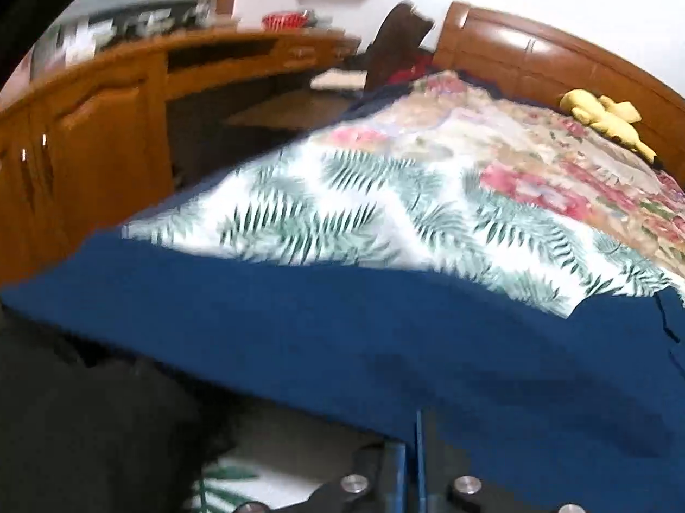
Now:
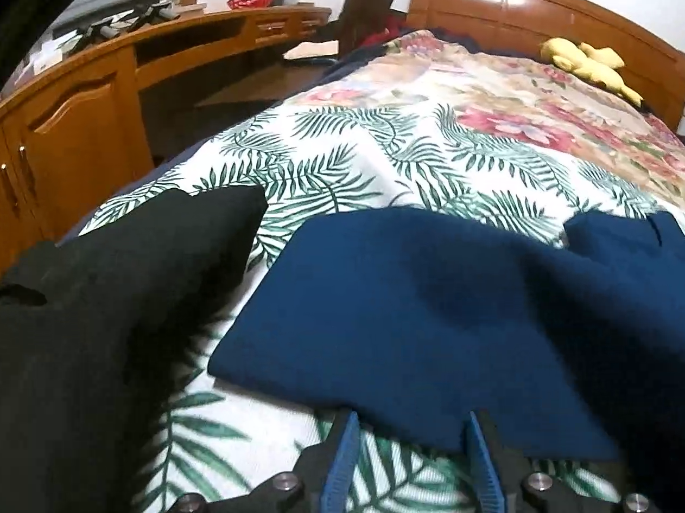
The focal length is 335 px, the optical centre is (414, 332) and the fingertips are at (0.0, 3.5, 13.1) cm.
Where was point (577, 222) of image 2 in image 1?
[588, 304]
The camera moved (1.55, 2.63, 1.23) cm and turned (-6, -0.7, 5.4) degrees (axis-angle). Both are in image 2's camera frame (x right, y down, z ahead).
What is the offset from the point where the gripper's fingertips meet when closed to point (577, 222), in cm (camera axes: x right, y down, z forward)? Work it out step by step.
Match in image 1: (588, 304)
Lens distortion: too large to triangulate
Depth by eye ~ 23.3 cm
Right of the camera ~ 13.0 cm
Down from the camera ~ -8.8 cm
From the fingertips = (right, down, depth) - fingertips = (13.0, -8.8, 23.3) - (0.0, 3.5, 13.1) = (13.0, -12.3, 10.2) cm
Would the fingertips close on that exact spot? no
